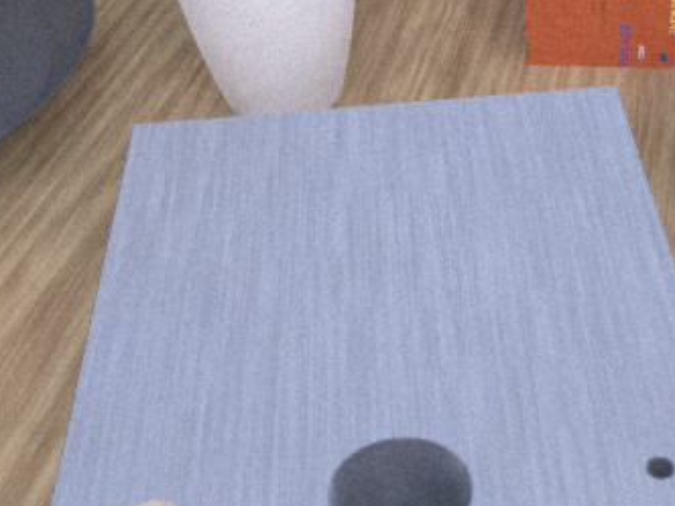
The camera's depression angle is 38°.
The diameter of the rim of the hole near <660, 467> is 0.6 centimeters.
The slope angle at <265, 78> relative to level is 77°.
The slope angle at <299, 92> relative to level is 75°.
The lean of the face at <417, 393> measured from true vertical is 90°.
